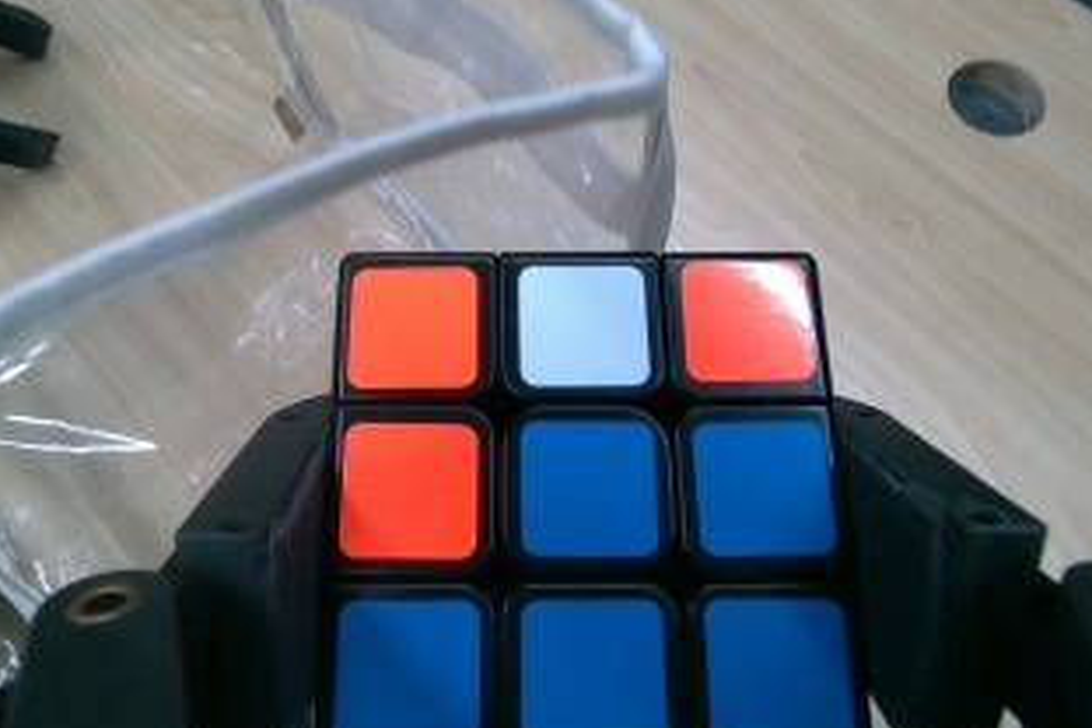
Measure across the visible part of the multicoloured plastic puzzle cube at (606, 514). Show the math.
Physical size ≈ 5.7 cm
Edge pixels: (330, 514), (838, 514)
Size in the image = 838 - 330 = 508 px
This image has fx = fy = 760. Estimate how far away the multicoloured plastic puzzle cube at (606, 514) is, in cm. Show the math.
Depth = focal length × physical size / size in the image = 760 × 5.7 / 508 = 8.5 cm
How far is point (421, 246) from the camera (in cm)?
36.9
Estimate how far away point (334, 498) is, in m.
0.087
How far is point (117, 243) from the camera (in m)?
0.367
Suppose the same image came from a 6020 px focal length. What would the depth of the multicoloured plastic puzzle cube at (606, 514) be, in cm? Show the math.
Depth = focal length × physical size / size in the image = 6020 × 5.7 / 508 = 67.5 cm
